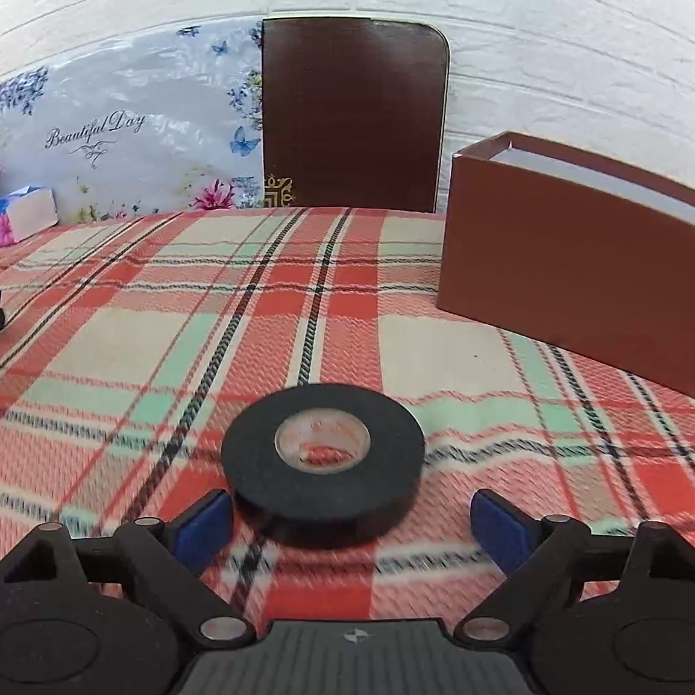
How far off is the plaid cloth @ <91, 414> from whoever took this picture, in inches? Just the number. 7.6
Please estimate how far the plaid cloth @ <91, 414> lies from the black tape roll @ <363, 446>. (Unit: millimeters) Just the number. 137
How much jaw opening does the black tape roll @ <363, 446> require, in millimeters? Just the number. 70
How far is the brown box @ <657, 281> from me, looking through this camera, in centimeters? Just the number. 20.2
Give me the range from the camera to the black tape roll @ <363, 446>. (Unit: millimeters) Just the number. 163
